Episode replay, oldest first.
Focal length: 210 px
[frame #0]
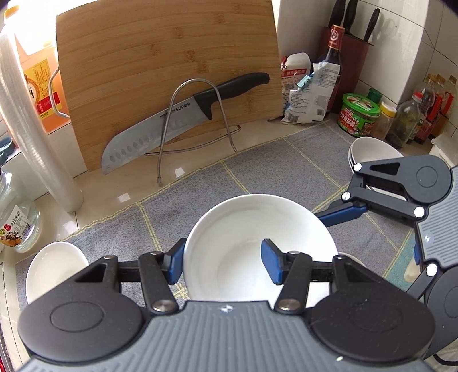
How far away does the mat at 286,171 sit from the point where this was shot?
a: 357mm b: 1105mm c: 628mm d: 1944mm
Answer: a
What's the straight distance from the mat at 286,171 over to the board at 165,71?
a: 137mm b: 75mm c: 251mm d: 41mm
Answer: c
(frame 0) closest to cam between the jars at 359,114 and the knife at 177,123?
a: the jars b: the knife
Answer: b
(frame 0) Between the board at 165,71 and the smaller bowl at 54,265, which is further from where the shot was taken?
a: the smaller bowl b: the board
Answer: b
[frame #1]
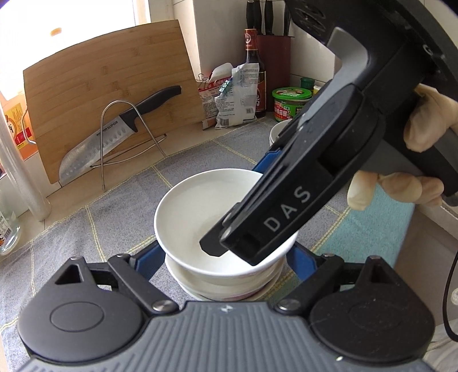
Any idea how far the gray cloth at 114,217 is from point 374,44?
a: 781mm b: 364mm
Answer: b
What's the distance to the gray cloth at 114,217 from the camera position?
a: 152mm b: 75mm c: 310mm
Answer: c
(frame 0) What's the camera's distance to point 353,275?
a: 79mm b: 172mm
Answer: a
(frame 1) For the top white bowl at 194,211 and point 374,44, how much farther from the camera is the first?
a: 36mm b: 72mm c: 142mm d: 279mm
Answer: c
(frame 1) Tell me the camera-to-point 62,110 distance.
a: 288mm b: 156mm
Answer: a
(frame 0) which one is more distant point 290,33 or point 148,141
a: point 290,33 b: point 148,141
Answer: a
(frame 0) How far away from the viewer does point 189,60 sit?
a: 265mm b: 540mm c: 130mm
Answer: a
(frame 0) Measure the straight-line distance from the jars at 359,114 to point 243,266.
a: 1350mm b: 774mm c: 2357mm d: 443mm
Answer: d
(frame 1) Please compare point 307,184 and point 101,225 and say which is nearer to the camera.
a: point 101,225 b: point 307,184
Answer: b
